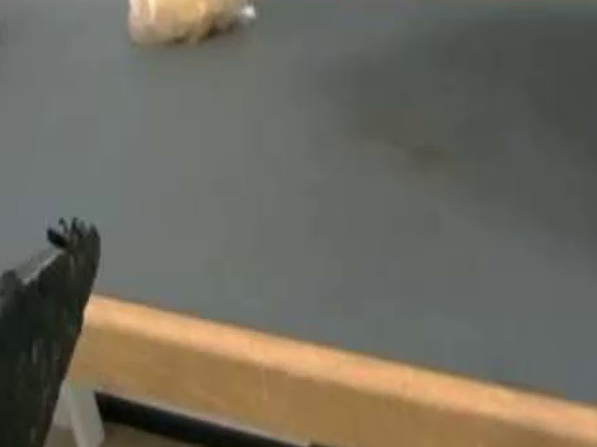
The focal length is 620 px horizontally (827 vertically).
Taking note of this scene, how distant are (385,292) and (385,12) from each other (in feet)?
1.071

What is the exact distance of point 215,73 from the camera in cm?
42.8

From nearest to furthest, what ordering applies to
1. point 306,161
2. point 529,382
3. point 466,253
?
point 529,382, point 466,253, point 306,161

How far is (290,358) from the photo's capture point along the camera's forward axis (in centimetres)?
20.6

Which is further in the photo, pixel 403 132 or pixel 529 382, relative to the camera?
pixel 403 132

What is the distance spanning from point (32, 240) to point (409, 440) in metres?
0.182

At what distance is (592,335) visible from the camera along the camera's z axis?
198 mm

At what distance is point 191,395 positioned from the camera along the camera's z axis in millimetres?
224

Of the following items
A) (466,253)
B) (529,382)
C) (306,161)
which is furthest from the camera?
(306,161)

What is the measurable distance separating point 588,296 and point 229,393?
12.8 centimetres

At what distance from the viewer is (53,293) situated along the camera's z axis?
4.34 inches

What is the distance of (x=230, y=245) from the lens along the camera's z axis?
260mm

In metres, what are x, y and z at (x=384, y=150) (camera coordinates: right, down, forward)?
(0.044, -0.028, 0.317)

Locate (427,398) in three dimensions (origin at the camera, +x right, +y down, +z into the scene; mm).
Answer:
(40, 40, 189)

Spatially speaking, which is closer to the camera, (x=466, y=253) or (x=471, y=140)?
(x=466, y=253)

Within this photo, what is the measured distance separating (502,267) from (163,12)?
1.024 feet

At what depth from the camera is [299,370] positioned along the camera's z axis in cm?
20.3

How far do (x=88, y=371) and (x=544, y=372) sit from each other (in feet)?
0.547

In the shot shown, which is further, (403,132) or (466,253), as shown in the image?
(403,132)

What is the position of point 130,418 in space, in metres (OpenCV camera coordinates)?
(-0.369, 0.322, 1.356)

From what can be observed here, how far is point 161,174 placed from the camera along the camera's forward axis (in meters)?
0.316

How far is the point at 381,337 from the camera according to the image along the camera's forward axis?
210 mm

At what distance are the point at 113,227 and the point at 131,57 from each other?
0.214 meters
